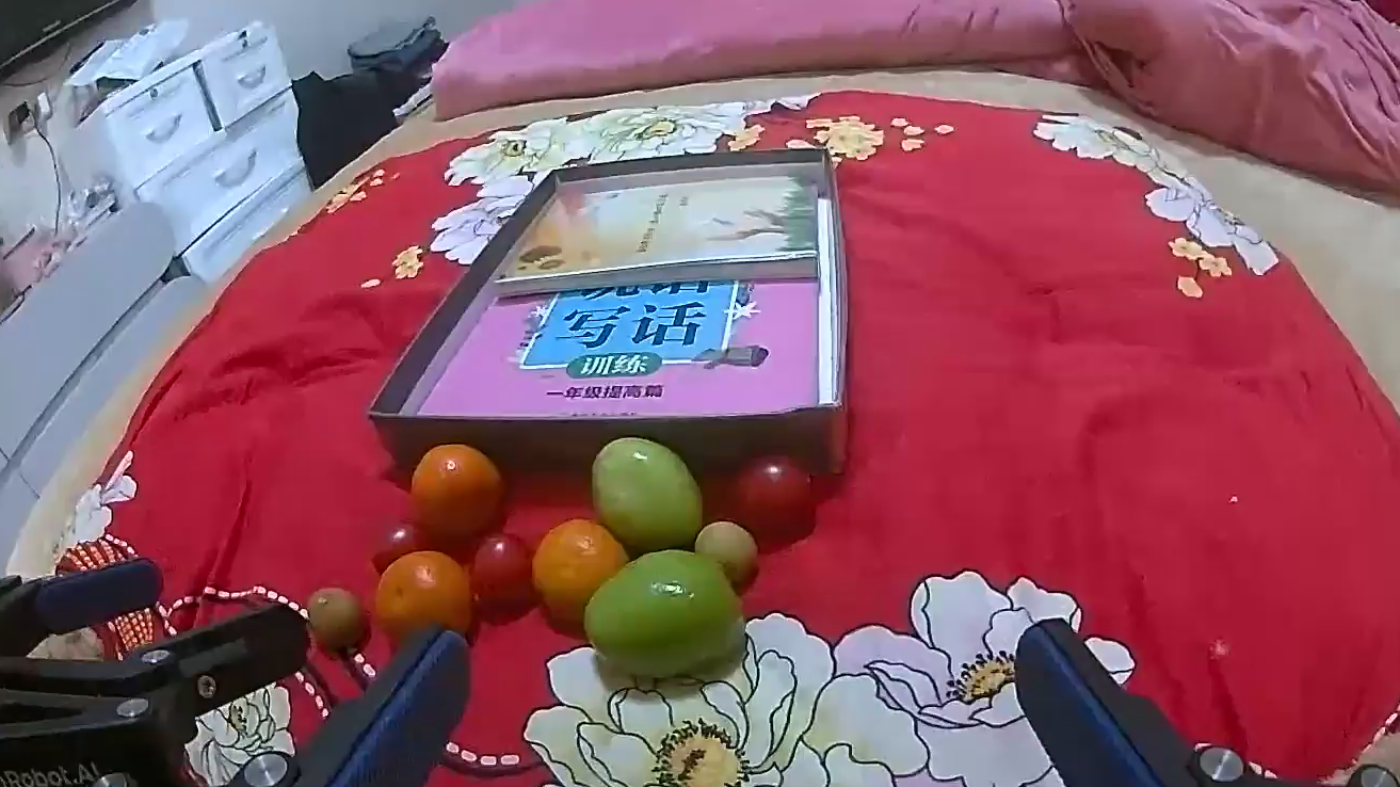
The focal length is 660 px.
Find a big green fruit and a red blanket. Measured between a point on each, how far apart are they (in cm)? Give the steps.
Big green fruit: pixel (668, 616), depth ≈ 20.5 cm
Red blanket: pixel (1112, 419), depth ≈ 26.2 cm
Offset in the image plane ≈ 20.1 cm
Depth offset = 26.2 − 20.5 = 5.7 cm
Distance = √(offset in the image plane² + depth offset²) = √(20.1² + 5.7²) = 20.9 cm
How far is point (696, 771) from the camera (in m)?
0.189
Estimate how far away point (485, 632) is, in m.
0.236
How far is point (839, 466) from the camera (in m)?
0.269
